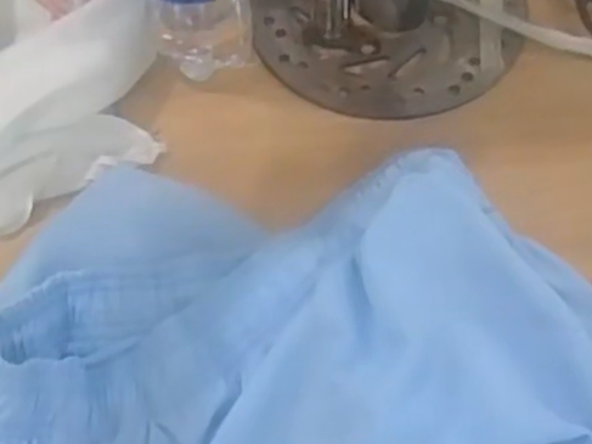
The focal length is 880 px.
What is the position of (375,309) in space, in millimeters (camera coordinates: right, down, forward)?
(39, 44, 451)

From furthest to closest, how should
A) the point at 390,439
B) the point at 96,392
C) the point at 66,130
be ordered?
1. the point at 66,130
2. the point at 96,392
3. the point at 390,439

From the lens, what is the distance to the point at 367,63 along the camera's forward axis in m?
0.581

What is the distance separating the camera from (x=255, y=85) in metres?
0.573

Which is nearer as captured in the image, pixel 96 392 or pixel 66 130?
pixel 96 392

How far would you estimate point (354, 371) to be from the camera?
16.90 inches

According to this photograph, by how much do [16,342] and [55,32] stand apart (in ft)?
0.592

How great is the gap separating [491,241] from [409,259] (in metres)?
0.048

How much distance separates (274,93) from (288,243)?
0.408 ft

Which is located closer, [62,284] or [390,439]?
[390,439]

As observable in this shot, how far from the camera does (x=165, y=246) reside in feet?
1.619

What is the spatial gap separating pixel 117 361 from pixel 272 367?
0.291ft

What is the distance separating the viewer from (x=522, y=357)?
441mm

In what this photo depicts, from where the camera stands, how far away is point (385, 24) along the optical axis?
0.584 m

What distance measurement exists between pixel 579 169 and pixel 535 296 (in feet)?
0.397

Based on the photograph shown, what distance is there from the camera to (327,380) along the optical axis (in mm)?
427

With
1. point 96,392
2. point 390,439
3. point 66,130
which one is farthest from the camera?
point 66,130

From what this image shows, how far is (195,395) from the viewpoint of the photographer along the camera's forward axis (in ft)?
1.474

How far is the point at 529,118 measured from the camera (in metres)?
0.559

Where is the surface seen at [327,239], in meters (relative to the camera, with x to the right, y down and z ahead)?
(0.017, 0.009, 0.492)

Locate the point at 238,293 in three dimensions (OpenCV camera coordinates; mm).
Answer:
(-31, 38, 475)

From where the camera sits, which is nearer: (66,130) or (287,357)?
(287,357)

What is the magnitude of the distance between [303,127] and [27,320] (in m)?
0.215
